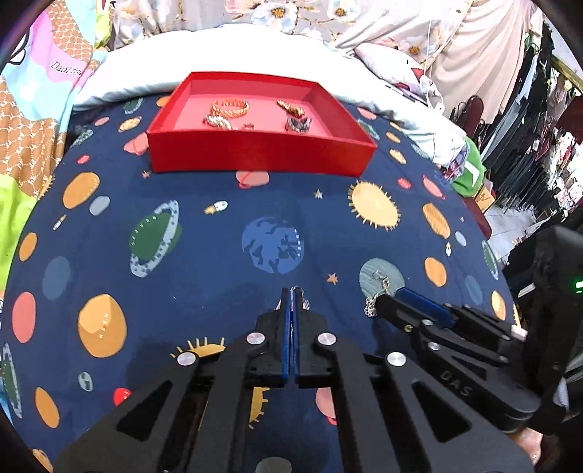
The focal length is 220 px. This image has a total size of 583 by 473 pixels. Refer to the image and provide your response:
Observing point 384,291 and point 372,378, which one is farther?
point 384,291

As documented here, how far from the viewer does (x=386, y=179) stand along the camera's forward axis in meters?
0.286

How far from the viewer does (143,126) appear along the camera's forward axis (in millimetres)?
244

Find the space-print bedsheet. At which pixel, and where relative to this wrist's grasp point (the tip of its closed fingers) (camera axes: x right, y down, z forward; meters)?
(204,255), offset (-0.067, -0.020, 0.033)

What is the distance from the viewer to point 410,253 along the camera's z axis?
217 millimetres

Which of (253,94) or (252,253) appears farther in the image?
(253,94)

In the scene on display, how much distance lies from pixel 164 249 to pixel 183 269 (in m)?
0.025

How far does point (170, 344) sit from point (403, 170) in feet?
1.221

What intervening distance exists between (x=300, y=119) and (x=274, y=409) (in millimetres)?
374

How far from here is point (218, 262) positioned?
0.163 metres

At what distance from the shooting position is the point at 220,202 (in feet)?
0.636

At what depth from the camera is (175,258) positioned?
155mm

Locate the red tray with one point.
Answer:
(262, 155)

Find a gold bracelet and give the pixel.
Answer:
(230, 107)

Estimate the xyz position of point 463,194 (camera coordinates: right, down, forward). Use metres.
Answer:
(0.983, -0.241, 0.990)

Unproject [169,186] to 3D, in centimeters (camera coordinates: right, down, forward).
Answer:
(-11.9, -4.8, 19.2)

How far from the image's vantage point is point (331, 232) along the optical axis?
0.677ft

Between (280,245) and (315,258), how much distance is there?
31 mm

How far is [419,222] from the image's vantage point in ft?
0.828

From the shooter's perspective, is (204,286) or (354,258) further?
(354,258)
